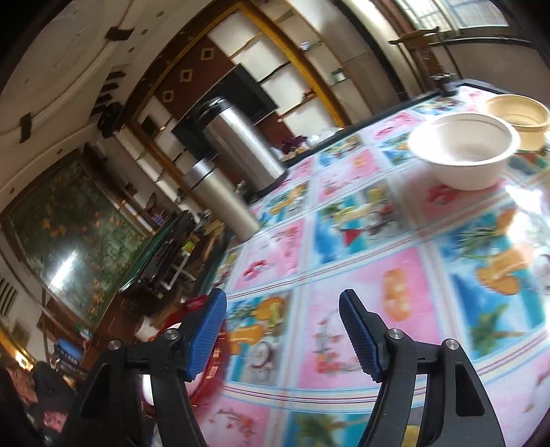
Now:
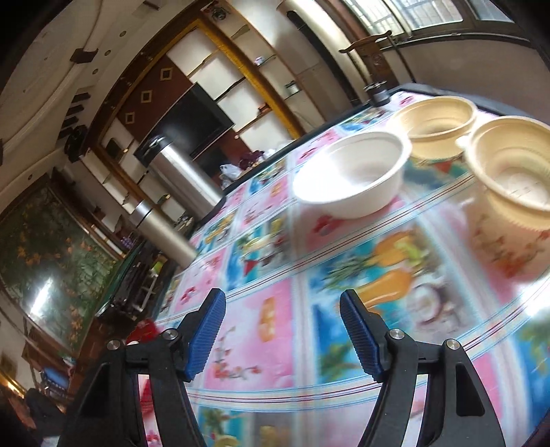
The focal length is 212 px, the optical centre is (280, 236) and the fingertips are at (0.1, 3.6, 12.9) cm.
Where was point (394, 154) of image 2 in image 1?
[499, 137]
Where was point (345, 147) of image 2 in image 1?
[448, 123]
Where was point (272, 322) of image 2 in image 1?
[403, 297]
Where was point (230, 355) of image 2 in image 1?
[341, 342]
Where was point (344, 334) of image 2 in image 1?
[492, 302]
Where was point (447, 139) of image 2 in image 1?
[534, 132]
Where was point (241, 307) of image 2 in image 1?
[349, 282]
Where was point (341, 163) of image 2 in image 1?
[444, 139]
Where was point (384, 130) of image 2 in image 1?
[483, 114]
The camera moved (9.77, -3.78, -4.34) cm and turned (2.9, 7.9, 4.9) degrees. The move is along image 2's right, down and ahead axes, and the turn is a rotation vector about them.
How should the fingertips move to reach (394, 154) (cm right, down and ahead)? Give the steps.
Match in image 1: (499, 137)
Lens distortion: too large to triangulate
Estimated depth ≈ 21.0 cm
Right of the camera ≈ 13.5 cm
Down from the camera ≈ -9.6 cm
From the fingertips = (right, down, depth) - fingertips = (13.5, -9.6, 21.0) - (0.1, 3.6, 12.9) = (13.4, -13.2, 8.1) cm
Between the fingers? no
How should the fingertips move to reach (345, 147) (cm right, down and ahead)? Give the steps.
Match in image 1: (448, 123)
Lens distortion: too large to triangulate
Estimated depth ≈ 27.4 cm
Right of the camera ≈ 9.4 cm
Down from the camera ≈ -12.7 cm
From the fingertips = (right, down, depth) - fingertips = (9.4, -12.7, 27.4) - (0.1, 3.6, 12.9) = (9.3, -16.3, 14.5) cm
Between the fingers? no
